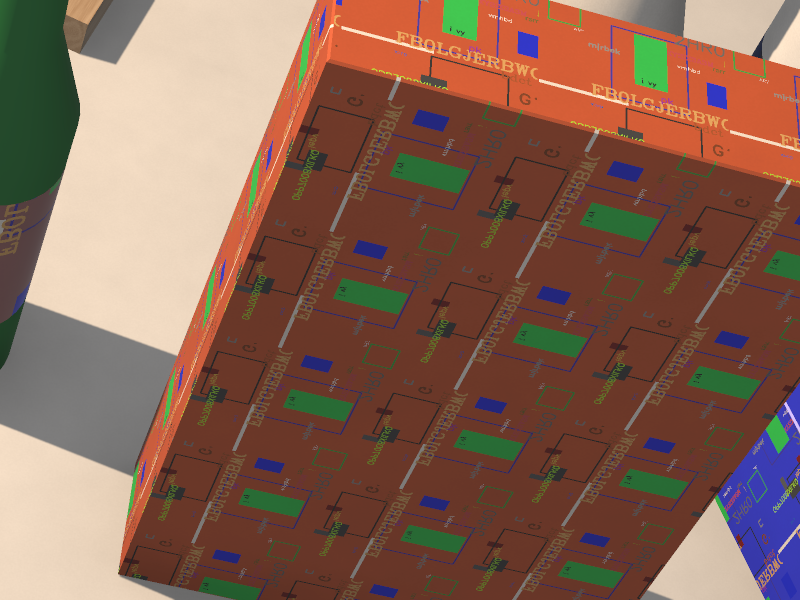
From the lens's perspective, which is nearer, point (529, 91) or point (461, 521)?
point (529, 91)

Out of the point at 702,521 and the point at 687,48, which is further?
the point at 702,521

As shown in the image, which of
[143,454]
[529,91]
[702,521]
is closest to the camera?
[529,91]

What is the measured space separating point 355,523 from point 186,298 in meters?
0.167

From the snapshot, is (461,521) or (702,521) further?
(702,521)

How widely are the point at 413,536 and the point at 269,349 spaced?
0.377 feet

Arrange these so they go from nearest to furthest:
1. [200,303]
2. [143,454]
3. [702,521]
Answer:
[200,303], [143,454], [702,521]

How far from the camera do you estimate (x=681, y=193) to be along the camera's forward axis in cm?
70.3

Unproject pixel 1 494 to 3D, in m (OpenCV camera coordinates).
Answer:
(-0.151, 0.074, 0.886)

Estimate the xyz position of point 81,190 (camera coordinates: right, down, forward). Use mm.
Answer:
(-135, -46, 990)

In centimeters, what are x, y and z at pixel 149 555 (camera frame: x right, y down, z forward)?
(-9.3, 9.5, 86.8)

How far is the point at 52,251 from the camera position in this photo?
96.5 cm

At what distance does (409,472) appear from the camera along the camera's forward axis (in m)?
0.819

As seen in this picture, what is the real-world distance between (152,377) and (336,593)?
0.411 ft

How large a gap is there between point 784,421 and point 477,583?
0.508 ft

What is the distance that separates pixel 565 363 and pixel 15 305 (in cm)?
23.2

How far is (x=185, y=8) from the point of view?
107.7 cm

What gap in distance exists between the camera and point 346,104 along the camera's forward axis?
682 millimetres

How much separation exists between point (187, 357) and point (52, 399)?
0.112 meters

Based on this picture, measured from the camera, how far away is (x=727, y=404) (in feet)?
2.559

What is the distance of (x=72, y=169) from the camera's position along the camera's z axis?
996 mm

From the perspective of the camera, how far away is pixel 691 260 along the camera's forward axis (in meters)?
0.726

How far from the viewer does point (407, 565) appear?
33.99 inches
